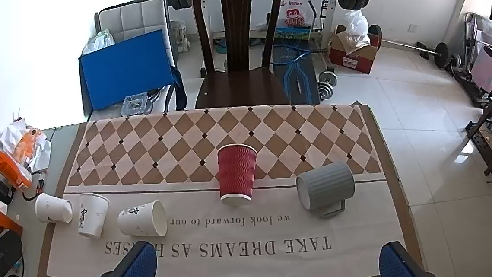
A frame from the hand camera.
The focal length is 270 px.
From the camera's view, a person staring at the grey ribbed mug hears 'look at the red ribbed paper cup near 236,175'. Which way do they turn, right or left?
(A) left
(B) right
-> A
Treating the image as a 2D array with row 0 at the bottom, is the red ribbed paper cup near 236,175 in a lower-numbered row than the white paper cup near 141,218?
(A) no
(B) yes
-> A
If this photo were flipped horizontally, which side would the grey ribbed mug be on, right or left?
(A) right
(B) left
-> B
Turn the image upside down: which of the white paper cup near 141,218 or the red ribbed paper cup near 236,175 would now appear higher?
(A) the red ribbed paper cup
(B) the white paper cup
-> B
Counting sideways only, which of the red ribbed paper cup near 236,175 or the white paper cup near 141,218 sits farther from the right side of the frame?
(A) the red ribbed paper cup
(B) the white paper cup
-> B
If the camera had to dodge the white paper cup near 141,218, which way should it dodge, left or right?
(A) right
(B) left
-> A
